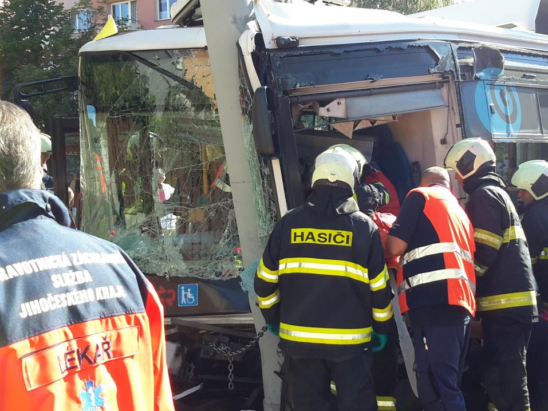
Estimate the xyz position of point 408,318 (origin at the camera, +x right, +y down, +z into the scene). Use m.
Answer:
(0.80, 0.67, 4.17)

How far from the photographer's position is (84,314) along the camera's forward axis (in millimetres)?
1632

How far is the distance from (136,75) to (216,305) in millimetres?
1775

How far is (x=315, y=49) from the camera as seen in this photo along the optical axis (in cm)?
446

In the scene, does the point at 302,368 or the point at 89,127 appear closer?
the point at 302,368

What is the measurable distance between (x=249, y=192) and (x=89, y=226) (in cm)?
165

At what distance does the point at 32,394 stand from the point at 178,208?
12.9ft

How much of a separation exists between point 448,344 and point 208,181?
228cm

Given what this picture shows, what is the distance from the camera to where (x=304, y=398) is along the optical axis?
3993 mm

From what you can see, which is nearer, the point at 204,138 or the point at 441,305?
the point at 441,305

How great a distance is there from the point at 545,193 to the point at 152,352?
11.6 feet

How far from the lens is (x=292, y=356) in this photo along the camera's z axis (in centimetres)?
399

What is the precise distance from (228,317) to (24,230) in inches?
134

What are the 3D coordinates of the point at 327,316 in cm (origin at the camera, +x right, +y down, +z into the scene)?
(29, 61, 391)

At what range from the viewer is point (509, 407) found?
4082mm

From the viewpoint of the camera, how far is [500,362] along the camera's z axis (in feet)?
13.6

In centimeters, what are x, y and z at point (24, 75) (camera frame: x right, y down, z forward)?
(-637, -333, 1895)

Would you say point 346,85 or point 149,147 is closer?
point 346,85

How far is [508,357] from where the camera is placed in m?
4.11

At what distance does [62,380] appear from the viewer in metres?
1.53

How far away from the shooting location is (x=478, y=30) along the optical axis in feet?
16.3
